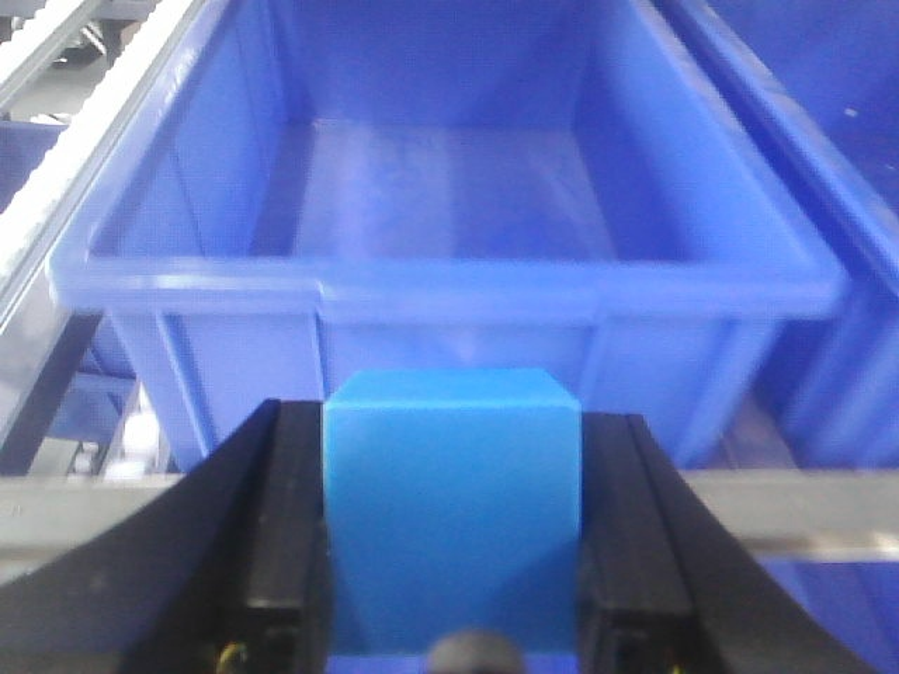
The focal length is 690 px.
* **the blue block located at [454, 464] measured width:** 3cm.
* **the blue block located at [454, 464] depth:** 9cm.
